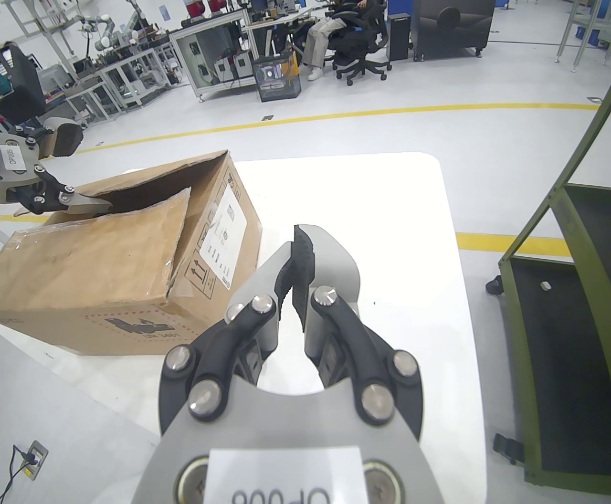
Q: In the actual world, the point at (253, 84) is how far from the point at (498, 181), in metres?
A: ~3.049 metres.
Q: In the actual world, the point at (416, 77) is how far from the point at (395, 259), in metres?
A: ~2.972 metres.
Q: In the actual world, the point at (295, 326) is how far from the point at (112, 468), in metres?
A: ~1.011 metres.
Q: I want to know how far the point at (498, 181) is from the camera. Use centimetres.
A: ~120.3 centimetres.
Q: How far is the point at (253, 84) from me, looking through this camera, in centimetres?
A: ~301.8 centimetres.
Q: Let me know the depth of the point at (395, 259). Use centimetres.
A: ~34.5 centimetres.
